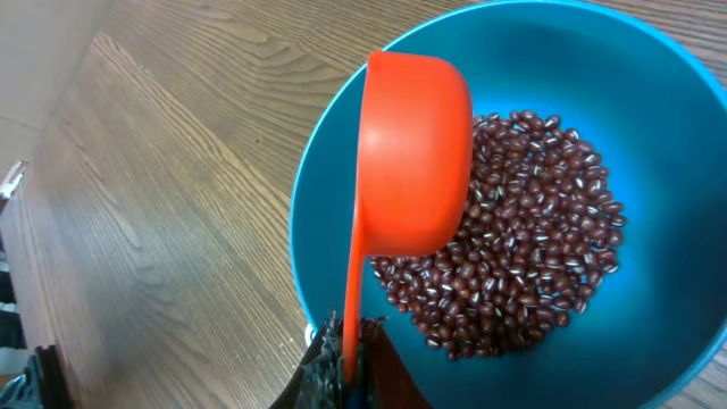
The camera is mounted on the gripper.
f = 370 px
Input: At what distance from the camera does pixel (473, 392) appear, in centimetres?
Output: Approximately 15.2 cm.
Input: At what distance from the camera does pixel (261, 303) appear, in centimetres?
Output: Approximately 31.7 cm.
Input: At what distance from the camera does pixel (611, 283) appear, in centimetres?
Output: Approximately 15.7 cm.
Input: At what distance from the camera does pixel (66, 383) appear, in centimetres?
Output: Approximately 45.5 cm.
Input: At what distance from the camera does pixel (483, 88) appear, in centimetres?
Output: Approximately 19.1 cm.
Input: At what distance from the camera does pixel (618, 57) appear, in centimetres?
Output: Approximately 13.4 cm.
